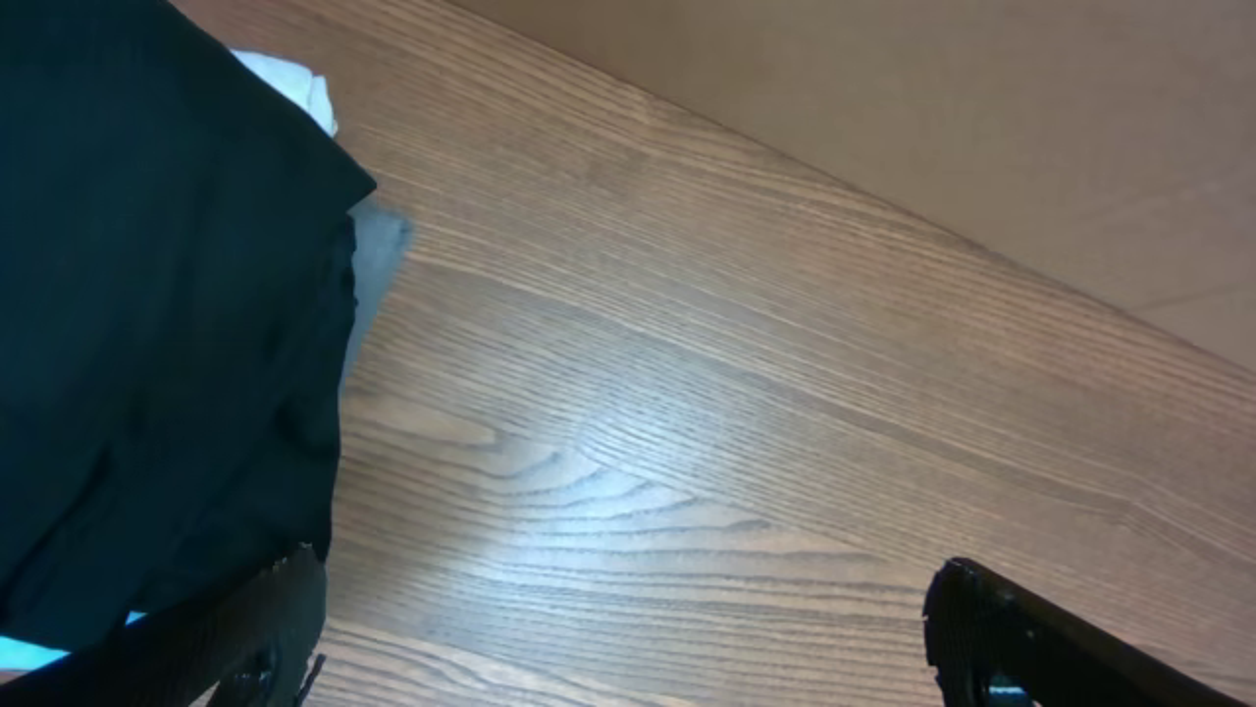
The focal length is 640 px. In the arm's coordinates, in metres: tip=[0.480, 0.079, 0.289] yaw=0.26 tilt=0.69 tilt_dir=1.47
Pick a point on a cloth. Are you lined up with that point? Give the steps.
Cloth: pixel (181, 189)
Where the gripper would land if lowered straight down: (484, 500)
Gap right in the picture ~ -0.117 m
Gap up in the picture ~ 0.108 m
Picture right, in the arm's axes = (cos(yaw), sin(yaw)) = (cos(0.26), sin(0.26)) = (0.966, 0.257)
Picture up, in the arm's axes = (-sin(yaw), cos(yaw)) = (-0.257, 0.966)
Move = gap right * picture right + gap up * picture up = -0.117 * (0.966, 0.257) + 0.108 * (-0.257, 0.966) = (-0.141, 0.074) m
Target = tip + move = (0.480, 0.079) + (-0.141, 0.074) = (0.339, 0.153) m
Length of the move = sqrt((-0.141)**2 + 0.074**2) = 0.159 m
Lined up (within 0.02 m)? 0.159 >= 0.02, so no
